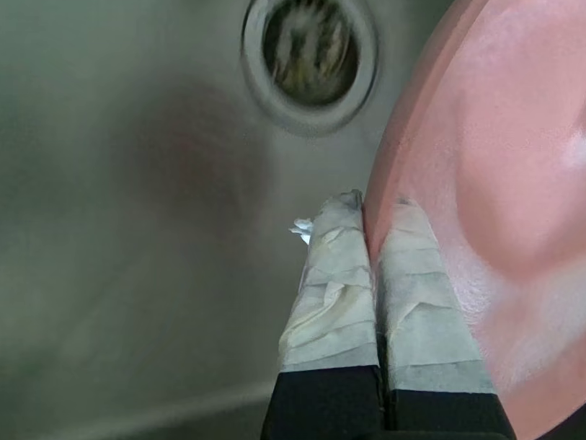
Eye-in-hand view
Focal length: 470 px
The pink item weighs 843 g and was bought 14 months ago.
> Find the depth of the drain strainer at pixel (309, 47). Report lengths in centimetres. Return JSON.
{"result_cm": 36.4}
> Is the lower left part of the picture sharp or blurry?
Blurry
> closer to camera: pixel (381, 91) or pixel (158, 314)? Return JSON.
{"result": "pixel (158, 314)"}
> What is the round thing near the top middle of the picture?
It is a sink drain with a metal rim.
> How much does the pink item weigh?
The pink item weighs 843 g.
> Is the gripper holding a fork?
No, it isn't.
> Tell me if pixel (69, 203) is nearer to the camera than 40 cm. Return JSON.
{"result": true}
